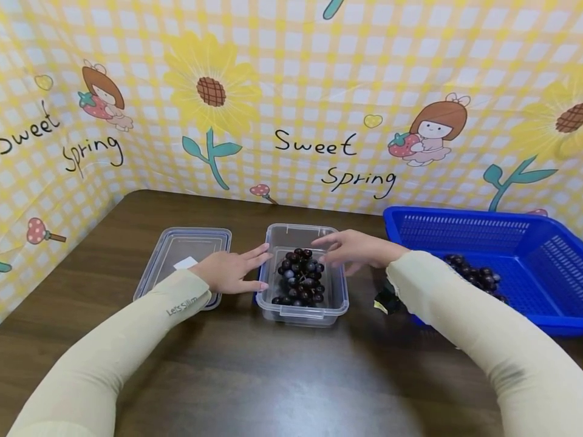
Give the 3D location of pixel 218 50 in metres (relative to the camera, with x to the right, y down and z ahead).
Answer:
(-0.116, -0.294, 0.463)

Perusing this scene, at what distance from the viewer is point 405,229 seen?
0.625 meters

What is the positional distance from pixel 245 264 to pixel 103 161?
18.87 inches

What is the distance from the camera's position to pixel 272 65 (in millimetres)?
466

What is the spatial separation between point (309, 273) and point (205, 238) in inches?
9.81

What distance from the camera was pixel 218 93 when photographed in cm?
52.3

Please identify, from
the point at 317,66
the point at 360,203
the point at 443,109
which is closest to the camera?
the point at 317,66

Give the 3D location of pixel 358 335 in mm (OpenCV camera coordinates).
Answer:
(108, 213, 489)

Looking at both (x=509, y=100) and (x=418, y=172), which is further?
(x=418, y=172)

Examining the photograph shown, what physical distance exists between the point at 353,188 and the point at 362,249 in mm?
288

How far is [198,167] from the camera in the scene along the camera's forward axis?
668 mm

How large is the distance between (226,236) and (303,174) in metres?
0.225

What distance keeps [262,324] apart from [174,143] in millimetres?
445

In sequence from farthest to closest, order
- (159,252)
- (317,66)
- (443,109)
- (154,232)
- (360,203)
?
1. (360,203)
2. (154,232)
3. (159,252)
4. (443,109)
5. (317,66)

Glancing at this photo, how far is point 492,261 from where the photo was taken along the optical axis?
2.160 ft

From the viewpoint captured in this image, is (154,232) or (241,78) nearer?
(241,78)

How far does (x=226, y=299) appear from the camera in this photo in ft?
1.704

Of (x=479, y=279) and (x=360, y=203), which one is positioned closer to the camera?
(x=479, y=279)

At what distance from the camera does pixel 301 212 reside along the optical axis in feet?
2.479

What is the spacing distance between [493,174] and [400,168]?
0.609ft

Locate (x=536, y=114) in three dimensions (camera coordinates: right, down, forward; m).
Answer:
(0.414, -0.195, 0.522)

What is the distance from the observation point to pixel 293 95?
1.647ft

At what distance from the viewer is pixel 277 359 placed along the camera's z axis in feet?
1.462
